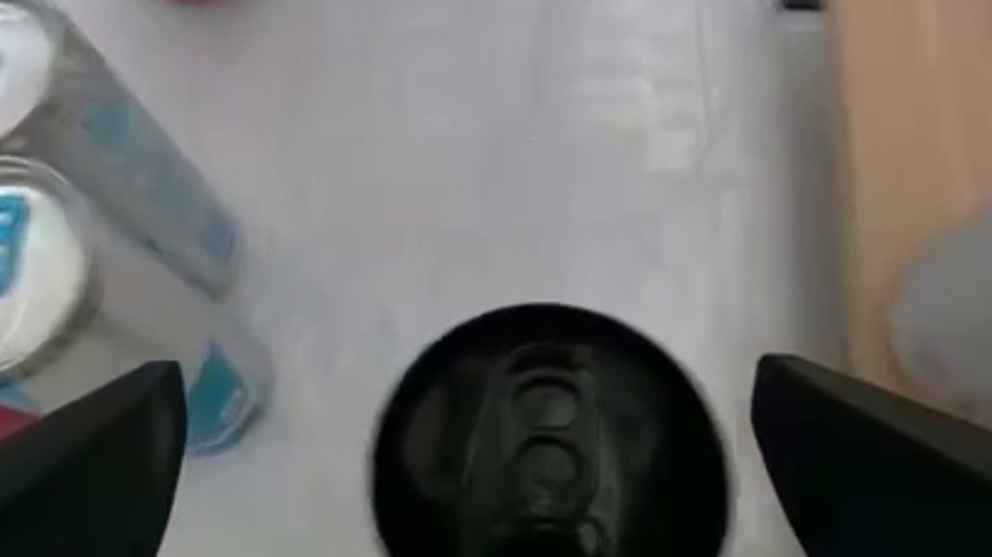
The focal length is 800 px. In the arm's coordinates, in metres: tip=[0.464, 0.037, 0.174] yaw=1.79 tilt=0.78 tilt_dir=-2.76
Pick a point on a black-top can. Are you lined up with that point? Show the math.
Black-top can: pixel (546, 474)
Spot straight below the gripper: (477, 426)
Offset right in the picture ≈ 0.009 m
Offset up in the picture ≈ -0.008 m
Picture right, in the arm's axes = (cos(yaw), sin(yaw)) = (cos(1.79), sin(1.79)) = (-0.217, 0.976)
Picture up, in the arm's axes = (-sin(yaw), cos(yaw)) = (-0.976, -0.217)
Move = offset right · picture right + offset up · picture up = 0.009 · (-0.217, 0.976) + (-0.008) · (-0.976, -0.217) = (0.006, 0.011) m
Goal = tip + move = (0.464, 0.037) + (0.006, 0.011) = (0.470, 0.048) m
Distance to move = √(0.006² + 0.011²) = 0.013 m
Lined up (within 0.02 m)? 0.013 < 0.02, so yes
